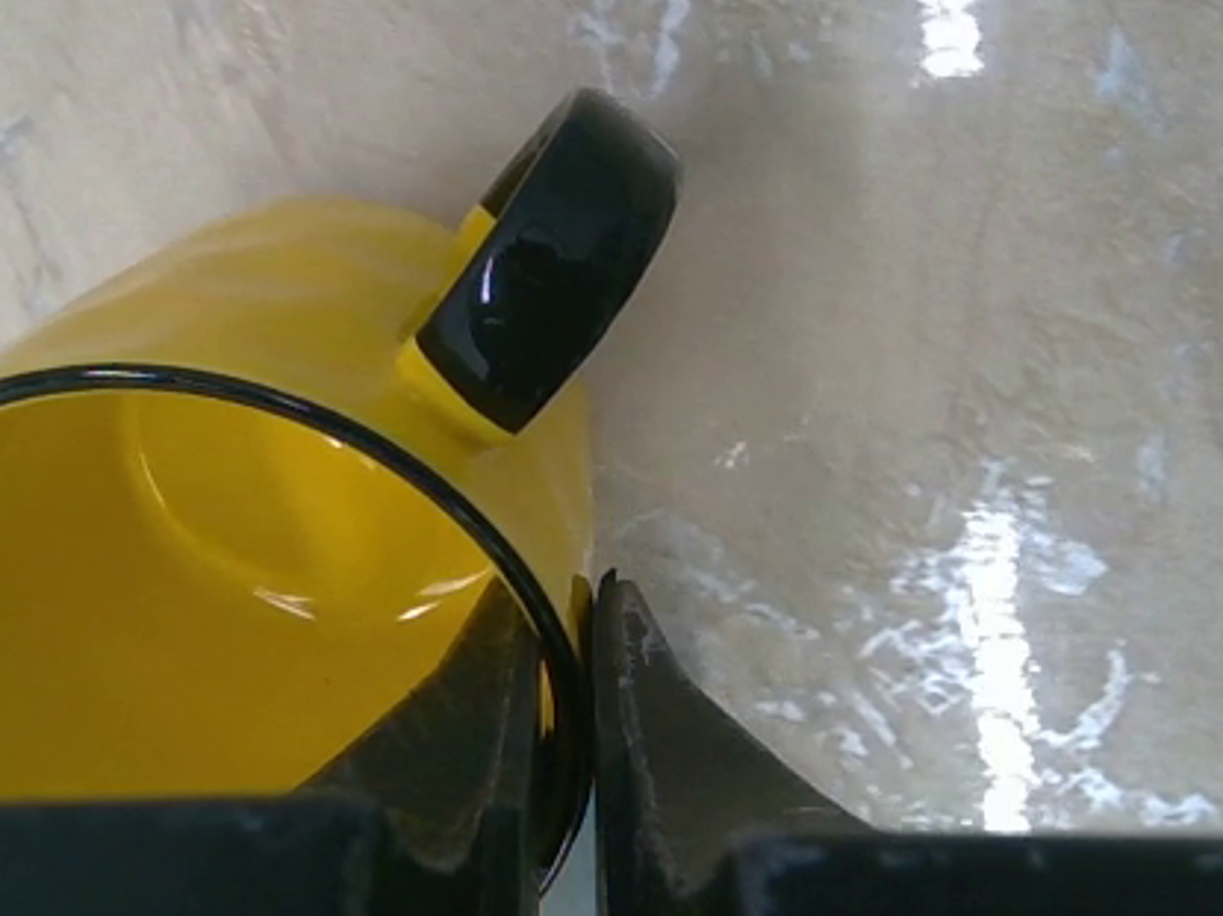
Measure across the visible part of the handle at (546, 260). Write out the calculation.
True size: about 3.3 cm
Opposite edges: (455, 393), (641, 124)
Apparent size = sqrt((641 - 455)^2 + (393 - 124)^2) = 327 px
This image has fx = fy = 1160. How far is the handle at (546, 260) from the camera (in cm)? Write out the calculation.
Distance from the camera = focal length * true size / apparent size = 1160 * 3.3 / 327 = 11.7 cm
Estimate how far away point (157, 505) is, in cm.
18.0
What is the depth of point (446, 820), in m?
0.076
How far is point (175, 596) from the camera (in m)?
0.178
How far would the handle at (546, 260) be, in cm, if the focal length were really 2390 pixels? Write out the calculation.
Distance from the camera = focal length * true size / apparent size = 2390 * 3.3 / 327 = 24.1 cm
